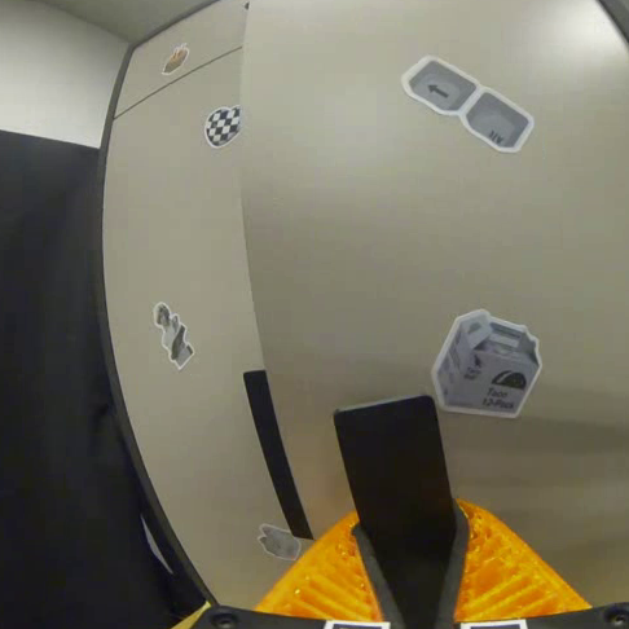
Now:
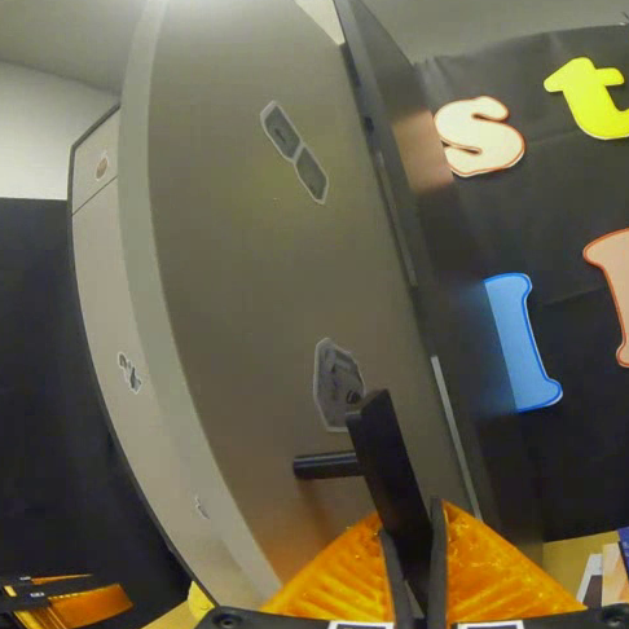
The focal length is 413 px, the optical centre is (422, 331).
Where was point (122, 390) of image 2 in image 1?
[151, 357]
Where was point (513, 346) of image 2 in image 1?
hidden
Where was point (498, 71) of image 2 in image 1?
hidden
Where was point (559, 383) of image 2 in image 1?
out of view
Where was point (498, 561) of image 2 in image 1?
on the gripper
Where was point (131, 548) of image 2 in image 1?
[109, 545]
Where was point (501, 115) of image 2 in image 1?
hidden
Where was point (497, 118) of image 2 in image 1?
hidden
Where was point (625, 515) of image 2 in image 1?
out of view
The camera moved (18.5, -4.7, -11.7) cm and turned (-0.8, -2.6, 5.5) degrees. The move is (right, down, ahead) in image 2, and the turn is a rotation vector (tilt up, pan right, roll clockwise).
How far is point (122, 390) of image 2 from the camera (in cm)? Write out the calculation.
Same point in image 1: (151, 357)
Lens distortion: too large to triangulate
Depth ≈ 45.1 cm
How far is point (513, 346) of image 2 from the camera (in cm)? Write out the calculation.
Same point in image 1: hidden, so can't triangulate
Depth ≈ 79.3 cm
